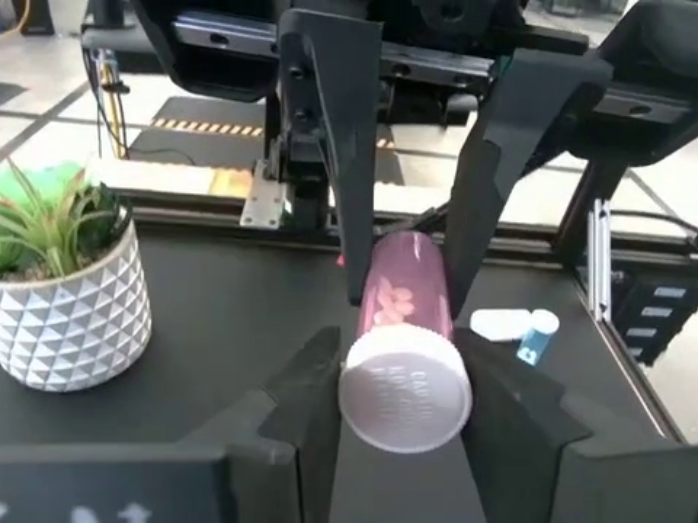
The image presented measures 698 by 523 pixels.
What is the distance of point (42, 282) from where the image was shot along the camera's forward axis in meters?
0.336

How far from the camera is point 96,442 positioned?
37.5cm

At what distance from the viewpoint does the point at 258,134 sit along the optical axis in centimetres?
270.8

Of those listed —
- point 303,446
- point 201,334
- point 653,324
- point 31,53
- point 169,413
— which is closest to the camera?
point 303,446

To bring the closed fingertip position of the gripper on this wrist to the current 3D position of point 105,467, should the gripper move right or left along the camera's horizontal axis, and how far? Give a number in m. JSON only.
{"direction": "left", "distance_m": 0.030}

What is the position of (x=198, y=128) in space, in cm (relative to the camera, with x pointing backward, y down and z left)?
(-269.3, -75.8, 85.7)

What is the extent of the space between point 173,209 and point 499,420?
2.012 ft

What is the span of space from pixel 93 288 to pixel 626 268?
0.657m

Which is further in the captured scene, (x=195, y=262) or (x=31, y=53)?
(x=31, y=53)

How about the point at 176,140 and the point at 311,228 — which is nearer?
the point at 311,228

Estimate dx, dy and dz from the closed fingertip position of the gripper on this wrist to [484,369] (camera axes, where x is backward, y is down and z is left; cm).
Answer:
(2.6, -0.1, -1.3)

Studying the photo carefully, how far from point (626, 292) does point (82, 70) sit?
3.610 m

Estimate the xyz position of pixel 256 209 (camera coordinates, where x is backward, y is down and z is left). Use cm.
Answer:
(-62.6, -6.8, 12.2)

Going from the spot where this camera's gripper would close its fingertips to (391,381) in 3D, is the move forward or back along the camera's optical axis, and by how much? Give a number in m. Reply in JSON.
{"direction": "back", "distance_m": 0.023}

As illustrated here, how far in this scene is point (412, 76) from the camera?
6.08 inches

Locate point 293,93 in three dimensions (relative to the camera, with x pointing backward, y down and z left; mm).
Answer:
(-149, -53, 18)

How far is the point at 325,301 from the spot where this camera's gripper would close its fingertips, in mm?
429

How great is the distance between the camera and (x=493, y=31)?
0.141m

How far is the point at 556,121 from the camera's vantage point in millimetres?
139

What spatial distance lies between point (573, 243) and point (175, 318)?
50.4 centimetres

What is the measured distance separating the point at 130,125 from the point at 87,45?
2.095 meters

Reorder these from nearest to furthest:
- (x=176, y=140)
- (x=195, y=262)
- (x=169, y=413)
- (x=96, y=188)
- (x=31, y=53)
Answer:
(x=96, y=188) → (x=169, y=413) → (x=195, y=262) → (x=176, y=140) → (x=31, y=53)

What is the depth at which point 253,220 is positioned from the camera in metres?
0.608

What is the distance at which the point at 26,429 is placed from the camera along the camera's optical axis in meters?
0.377

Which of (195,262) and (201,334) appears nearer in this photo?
(201,334)

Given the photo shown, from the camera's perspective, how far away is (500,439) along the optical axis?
3.05 inches

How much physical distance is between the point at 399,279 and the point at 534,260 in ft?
1.899
